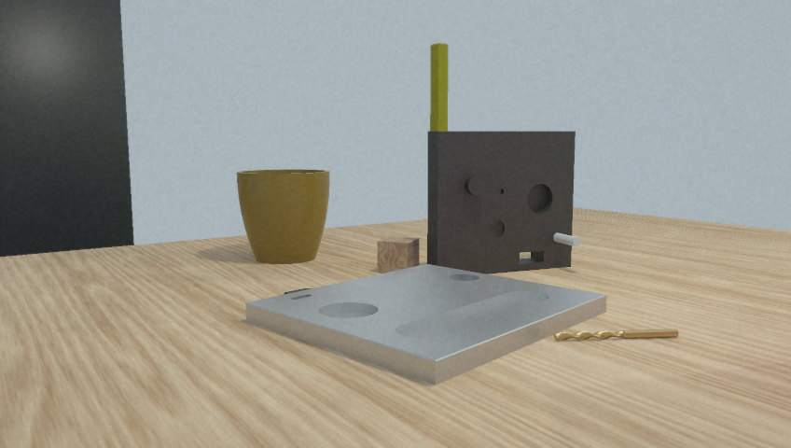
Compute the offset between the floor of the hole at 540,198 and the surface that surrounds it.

0.9 cm

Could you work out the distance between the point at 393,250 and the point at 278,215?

11.7 cm

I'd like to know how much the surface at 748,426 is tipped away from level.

0 degrees

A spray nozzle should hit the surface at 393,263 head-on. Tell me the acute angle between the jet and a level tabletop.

0 degrees

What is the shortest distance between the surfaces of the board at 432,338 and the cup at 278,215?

12.7 cm

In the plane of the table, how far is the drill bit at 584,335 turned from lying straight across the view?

5 degrees

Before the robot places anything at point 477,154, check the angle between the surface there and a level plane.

90 degrees

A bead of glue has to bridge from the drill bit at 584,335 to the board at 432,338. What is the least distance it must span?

0.5 cm

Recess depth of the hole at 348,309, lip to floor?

0.5 cm

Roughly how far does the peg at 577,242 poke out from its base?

3.0 cm

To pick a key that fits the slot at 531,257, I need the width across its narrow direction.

1.0 cm

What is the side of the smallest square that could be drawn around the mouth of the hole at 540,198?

2.7 cm

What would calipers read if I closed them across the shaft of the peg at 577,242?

0.8 cm

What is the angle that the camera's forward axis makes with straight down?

83 degrees

